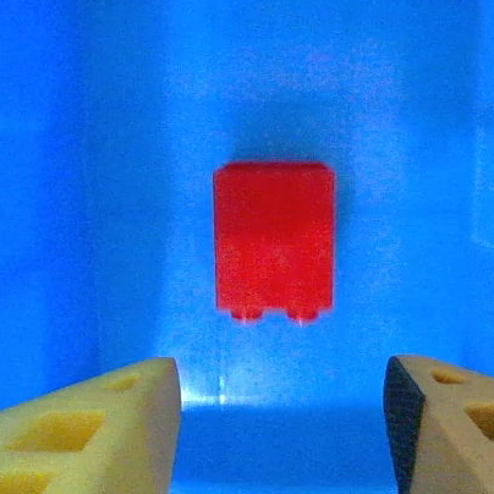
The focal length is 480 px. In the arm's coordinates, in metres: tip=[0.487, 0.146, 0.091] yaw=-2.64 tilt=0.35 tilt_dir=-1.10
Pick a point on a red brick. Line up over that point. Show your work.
Red brick: at (273, 240)
Where the gripper would land: (281, 312)
Offset right in the picture ~ -0.001 m
Offset up in the picture ~ 0.020 m
Picture right, in the arm's axes = (cos(yaw), sin(yaw)) = (cos(-2.64), sin(-2.64)) = (-0.877, -0.481)
Picture up, in the arm's axes = (-sin(yaw), cos(yaw)) = (0.481, -0.877)
Move = offset right * picture right + offset up * picture up = -0.001 * (-0.877, -0.481) + 0.020 * (0.481, -0.877) = (0.010, -0.017) m
Target = tip + move = (0.487, 0.146) + (0.010, -0.017) = (0.497, 0.129) m
Length of the move = sqrt(0.010**2 + (-0.017)**2) = 0.01972 m
Already lined up (within 0.02 m)? 0.01972 < 0.02, so yes
